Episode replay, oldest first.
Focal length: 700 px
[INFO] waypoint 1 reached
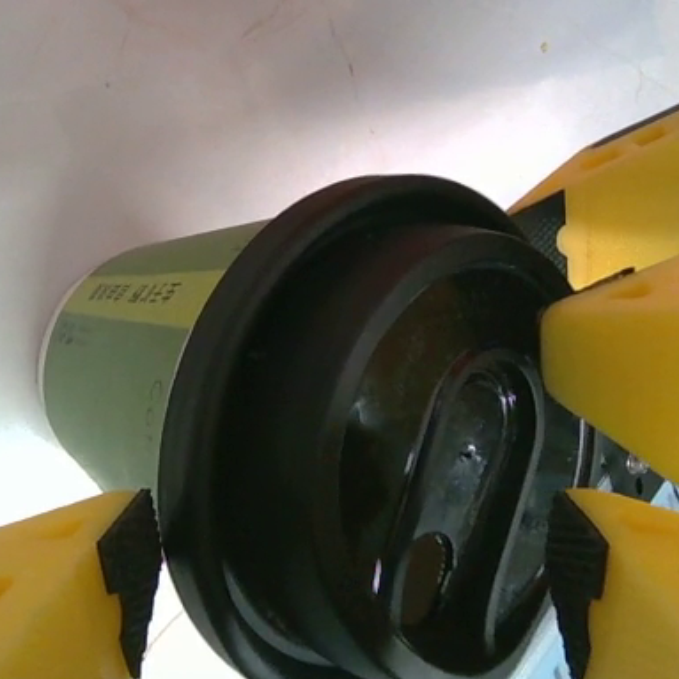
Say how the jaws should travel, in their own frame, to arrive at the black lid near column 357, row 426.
Right: 0.1 centimeters, up: 1.3 centimeters, forward: 0.5 centimeters.
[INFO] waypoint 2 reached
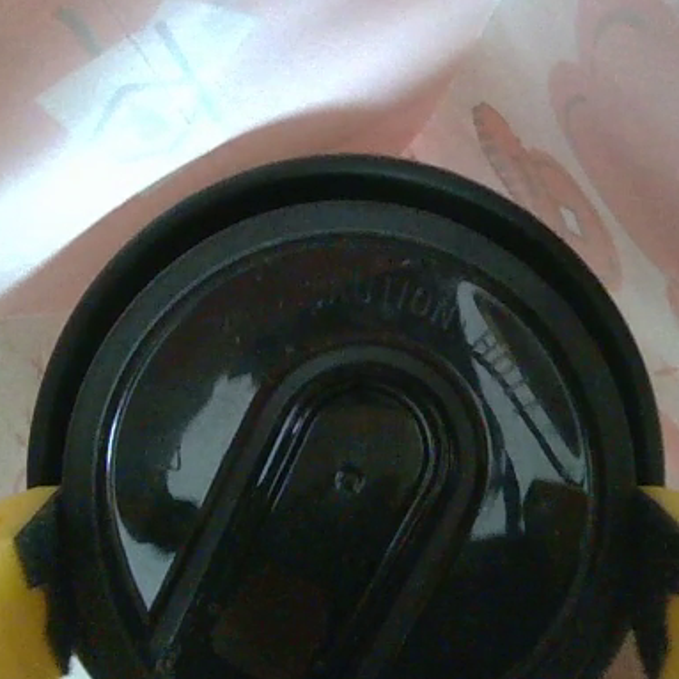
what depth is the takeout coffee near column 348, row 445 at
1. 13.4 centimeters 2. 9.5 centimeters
2. 9.5 centimeters
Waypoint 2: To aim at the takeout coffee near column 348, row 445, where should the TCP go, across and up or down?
Left: 0.0 centimeters, up: 0.9 centimeters.
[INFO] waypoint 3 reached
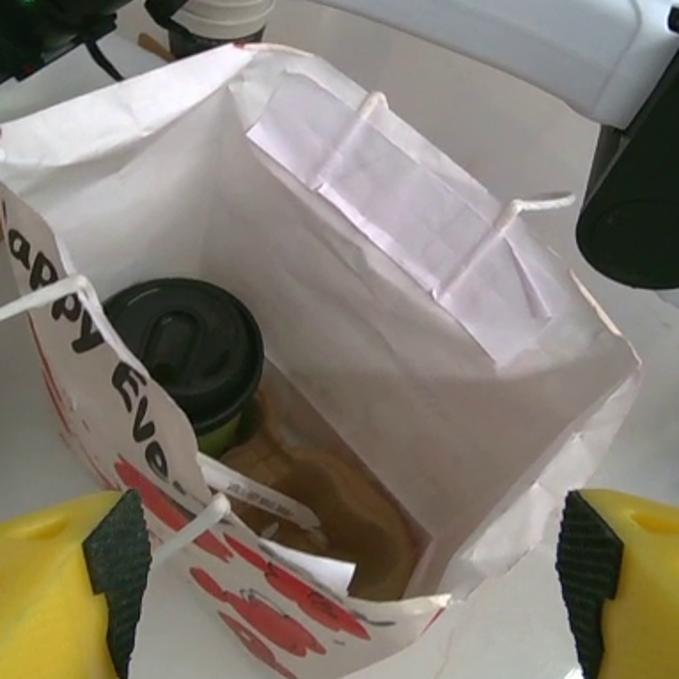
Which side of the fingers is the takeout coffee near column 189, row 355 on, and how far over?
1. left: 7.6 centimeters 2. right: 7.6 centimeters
1. left: 7.6 centimeters
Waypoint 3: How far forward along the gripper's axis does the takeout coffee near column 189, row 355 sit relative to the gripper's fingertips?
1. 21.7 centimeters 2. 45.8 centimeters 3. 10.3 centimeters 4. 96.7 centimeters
1. 21.7 centimeters
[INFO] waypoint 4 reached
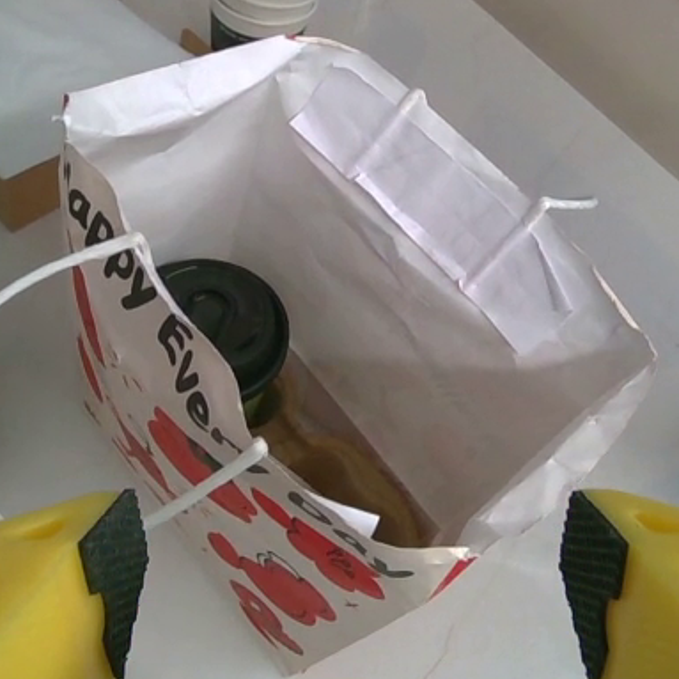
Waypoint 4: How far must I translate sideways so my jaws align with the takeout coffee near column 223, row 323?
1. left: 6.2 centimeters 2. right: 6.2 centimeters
1. left: 6.2 centimeters
